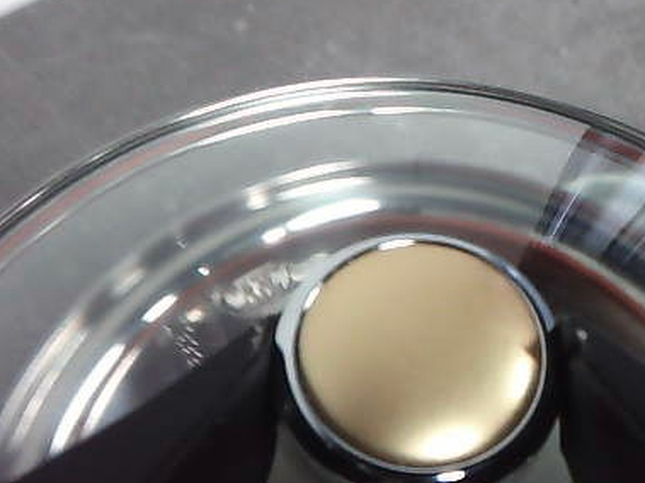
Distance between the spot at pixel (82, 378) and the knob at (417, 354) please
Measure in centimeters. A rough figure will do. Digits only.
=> 11
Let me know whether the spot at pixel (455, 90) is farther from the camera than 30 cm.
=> nope
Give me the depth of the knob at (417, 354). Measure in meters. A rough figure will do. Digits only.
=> 0.12
